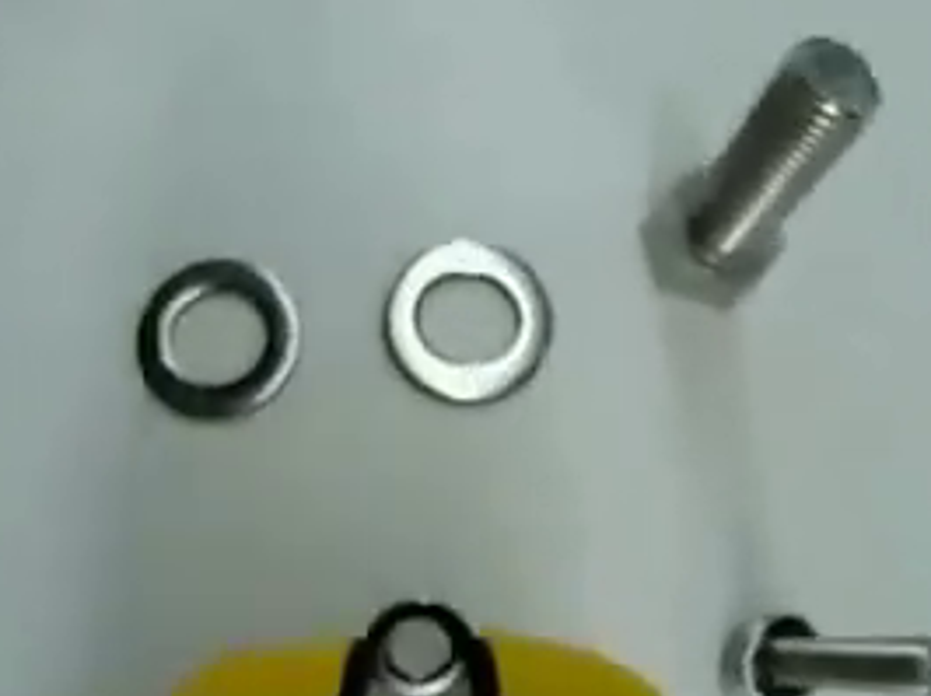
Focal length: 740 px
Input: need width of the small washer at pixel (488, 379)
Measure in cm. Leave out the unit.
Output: 3.5
